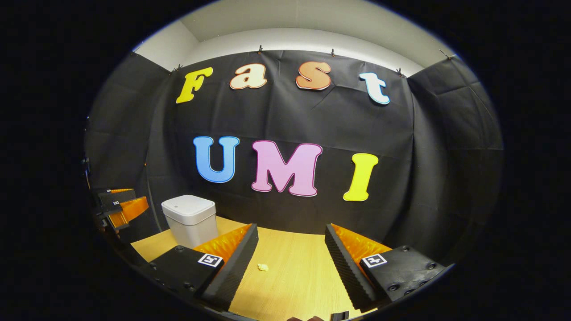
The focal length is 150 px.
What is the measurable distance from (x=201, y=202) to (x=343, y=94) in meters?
0.94

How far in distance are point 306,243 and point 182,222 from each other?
2.124 ft

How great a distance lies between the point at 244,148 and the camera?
2.438 ft

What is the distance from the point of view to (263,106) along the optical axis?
0.72m

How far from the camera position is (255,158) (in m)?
0.74

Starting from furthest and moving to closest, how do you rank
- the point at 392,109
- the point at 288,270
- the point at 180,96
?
the point at 180,96
the point at 392,109
the point at 288,270

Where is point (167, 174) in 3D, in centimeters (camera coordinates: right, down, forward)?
(-90.0, 9.0, 77.6)

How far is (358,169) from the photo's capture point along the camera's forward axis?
660mm

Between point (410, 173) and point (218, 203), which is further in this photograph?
point (218, 203)

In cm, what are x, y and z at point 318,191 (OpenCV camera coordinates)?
(15.5, 15.6, 71.1)

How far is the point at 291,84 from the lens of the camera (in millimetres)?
687

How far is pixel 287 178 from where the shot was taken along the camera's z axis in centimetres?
72.1

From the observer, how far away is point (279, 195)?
0.75 meters

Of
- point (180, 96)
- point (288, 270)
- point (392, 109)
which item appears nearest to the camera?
point (288, 270)

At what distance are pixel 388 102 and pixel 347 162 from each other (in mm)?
486

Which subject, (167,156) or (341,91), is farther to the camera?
(167,156)

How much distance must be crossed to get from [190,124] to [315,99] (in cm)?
81.5

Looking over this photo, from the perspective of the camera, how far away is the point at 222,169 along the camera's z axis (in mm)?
775

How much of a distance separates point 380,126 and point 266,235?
0.95 metres

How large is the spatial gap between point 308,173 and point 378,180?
1.279 ft

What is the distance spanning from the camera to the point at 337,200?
70.5cm

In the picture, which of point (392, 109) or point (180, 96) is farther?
point (180, 96)

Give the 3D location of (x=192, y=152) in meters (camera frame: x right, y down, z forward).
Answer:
(-0.625, -0.087, 0.785)
